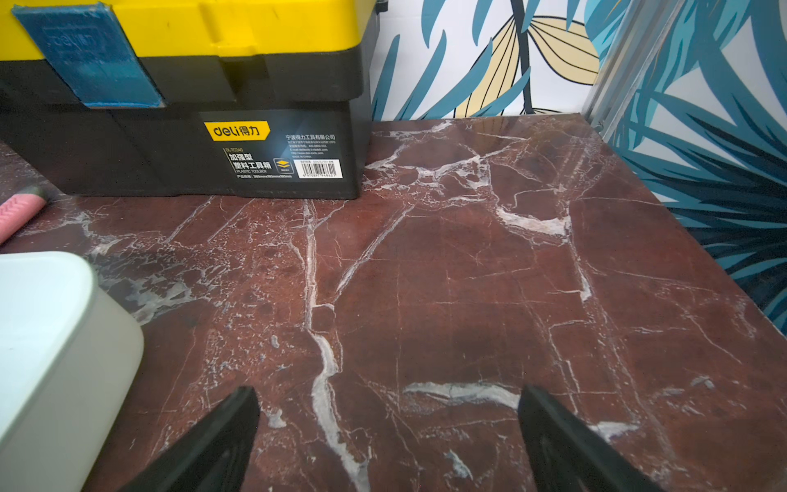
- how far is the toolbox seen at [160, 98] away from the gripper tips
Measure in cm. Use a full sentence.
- The toolbox is located 24.7 centimeters from the end effector's fingertips.
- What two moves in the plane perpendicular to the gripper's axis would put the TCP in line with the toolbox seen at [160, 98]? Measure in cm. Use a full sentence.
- In the end effector's frame, pointing the fingers straight at the toolbox seen at [160, 98] calls for a shift of 16.8 centimeters to the left and 8.6 centimeters up.
